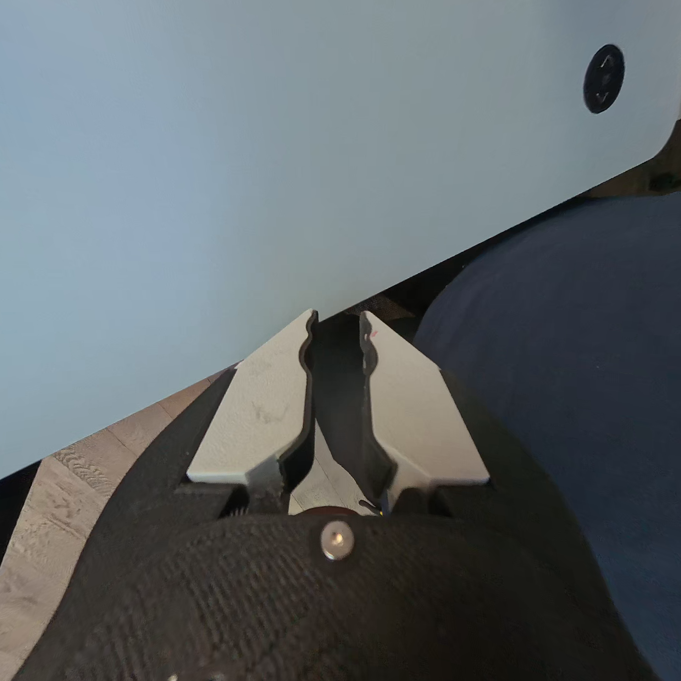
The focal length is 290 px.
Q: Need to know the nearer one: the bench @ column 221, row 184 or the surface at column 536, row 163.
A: the bench @ column 221, row 184
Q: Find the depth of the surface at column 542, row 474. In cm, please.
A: about 6.4 cm
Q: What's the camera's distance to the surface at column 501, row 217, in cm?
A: about 19.9 cm
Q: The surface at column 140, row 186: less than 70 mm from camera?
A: no
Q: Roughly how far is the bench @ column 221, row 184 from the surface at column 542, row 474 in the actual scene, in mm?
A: about 169 mm
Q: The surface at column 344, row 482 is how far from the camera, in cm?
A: about 131.5 cm
